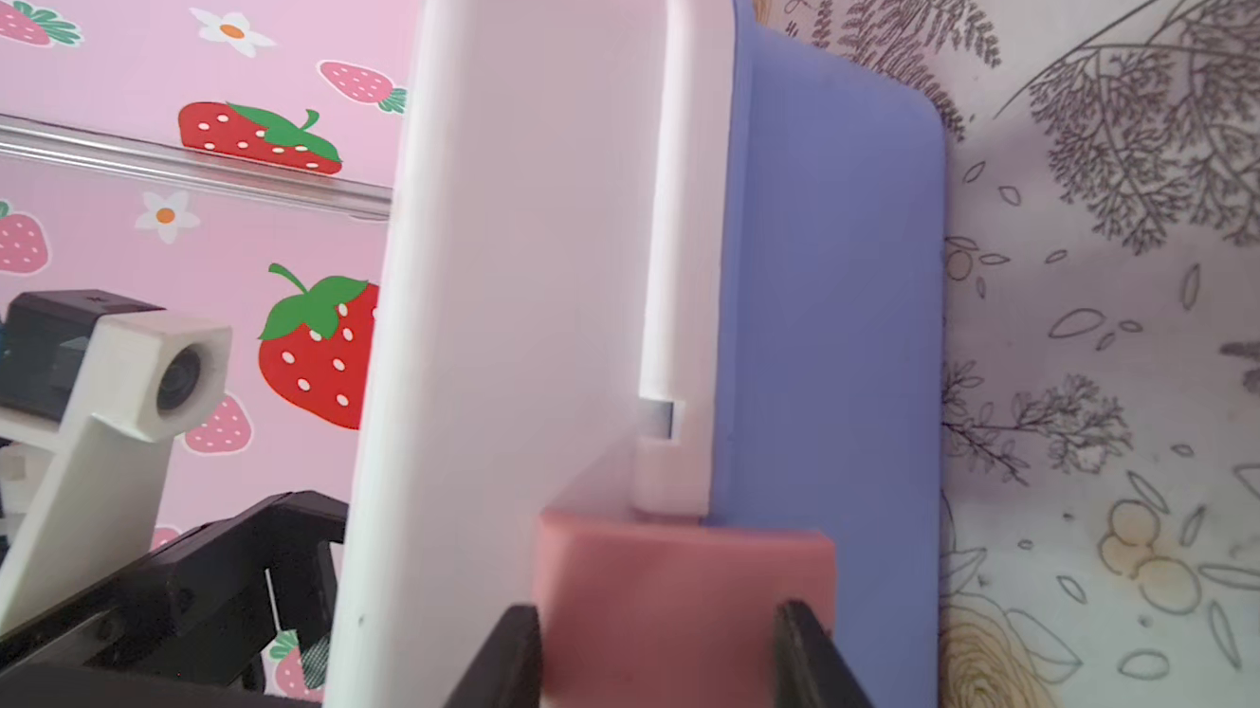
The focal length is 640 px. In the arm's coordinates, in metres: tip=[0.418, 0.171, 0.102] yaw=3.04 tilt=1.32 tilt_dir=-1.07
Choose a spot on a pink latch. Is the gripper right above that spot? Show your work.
Pink latch: at (682, 604)
Spot straight below the gripper: (651, 644)
Offset right in the image ≈ 0.007 m
Offset up in the image ≈ 0.005 m
Image right, in the arm's axes = (cos(yaw), sin(yaw)) = (cos(3.04), sin(3.04)) = (-0.995, 0.101)
Image up, in the arm's axes = (-sin(yaw), cos(yaw)) = (-0.101, -0.995)
Move = offset right · image right + offset up · image up = 0.007 · (-0.995, 0.101) + 0.005 · (-0.101, -0.995) = (-0.007, -0.004) m
New position = tip + move = (0.418, 0.171) + (-0.007, -0.004) = (0.411, 0.167) m
Length of the move = √((-0.007)² + (-0.004)²) = 0.008 m
Lined up (within 0.02 m)? 0.008 < 0.02, so yes
